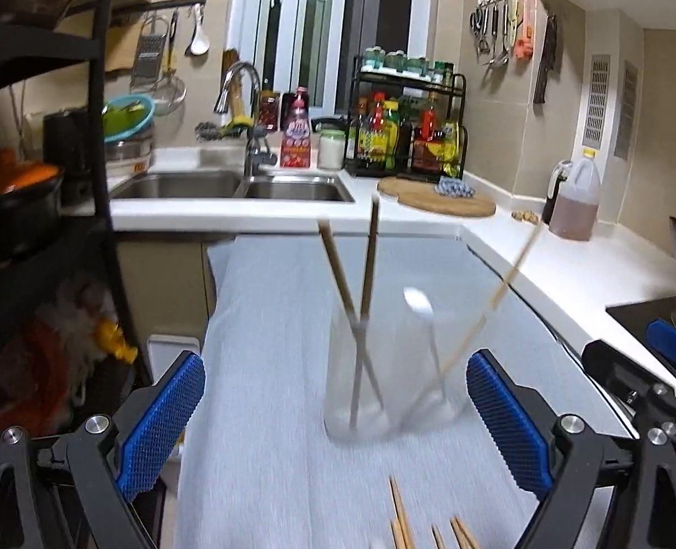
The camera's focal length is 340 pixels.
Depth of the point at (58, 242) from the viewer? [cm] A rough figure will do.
The point at (58, 242) sits about 49 cm away.
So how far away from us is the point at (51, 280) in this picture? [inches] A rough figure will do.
It's about 16 in away.
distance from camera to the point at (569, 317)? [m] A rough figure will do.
0.43 m.
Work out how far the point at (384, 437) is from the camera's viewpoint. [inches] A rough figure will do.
12 in from the camera.
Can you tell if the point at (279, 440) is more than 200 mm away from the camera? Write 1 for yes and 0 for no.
1
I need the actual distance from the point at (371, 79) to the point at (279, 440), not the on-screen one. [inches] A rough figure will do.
Best guess: 43 in.
